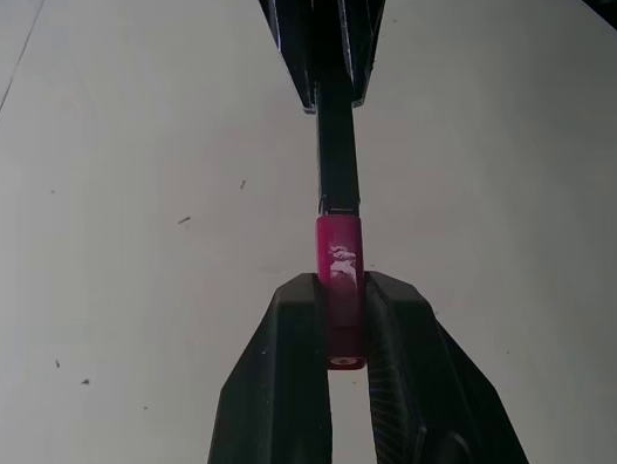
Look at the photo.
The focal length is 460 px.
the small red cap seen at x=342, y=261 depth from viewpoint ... 96 mm
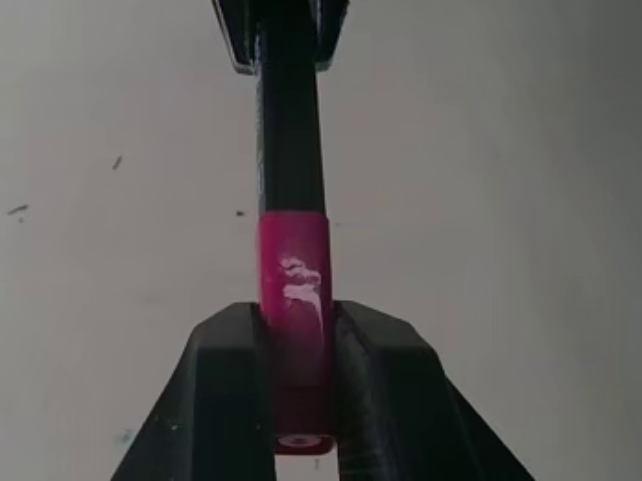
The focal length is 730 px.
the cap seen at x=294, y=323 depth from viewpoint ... 95 mm
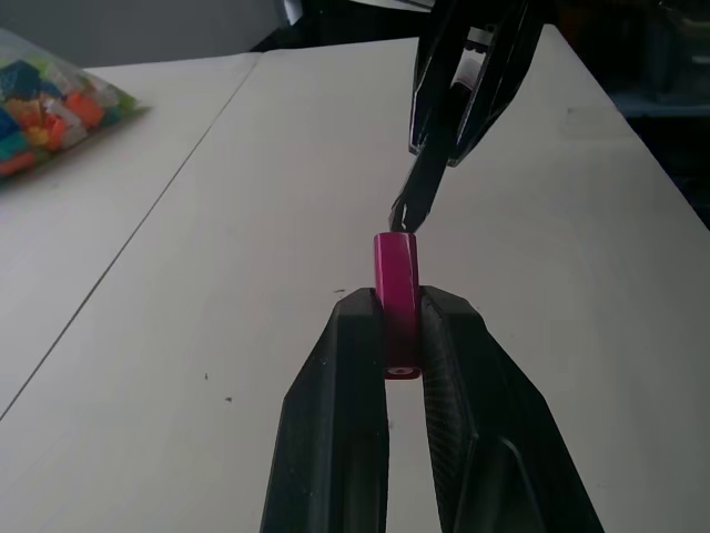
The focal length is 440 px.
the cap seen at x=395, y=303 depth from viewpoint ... 94 mm
